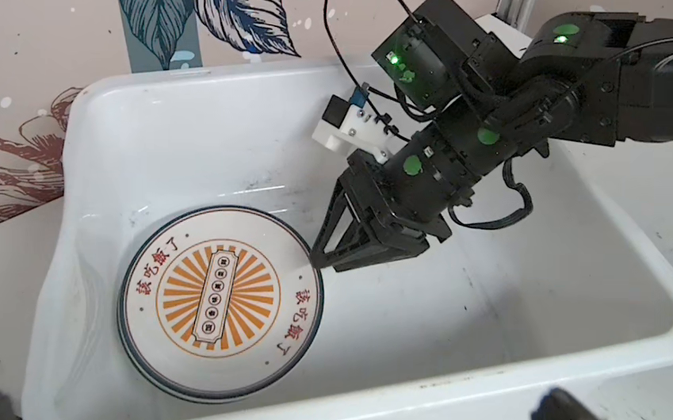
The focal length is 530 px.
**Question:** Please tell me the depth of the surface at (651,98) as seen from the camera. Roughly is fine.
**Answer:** 32 centimeters

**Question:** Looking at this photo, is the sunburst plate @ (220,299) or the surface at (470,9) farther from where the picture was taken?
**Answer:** the surface at (470,9)

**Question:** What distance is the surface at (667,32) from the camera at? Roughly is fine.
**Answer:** 33 centimeters

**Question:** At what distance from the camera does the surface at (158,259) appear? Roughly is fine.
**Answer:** 51 centimeters

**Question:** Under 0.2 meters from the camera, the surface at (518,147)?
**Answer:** no

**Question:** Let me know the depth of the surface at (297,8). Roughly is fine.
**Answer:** 65 centimeters

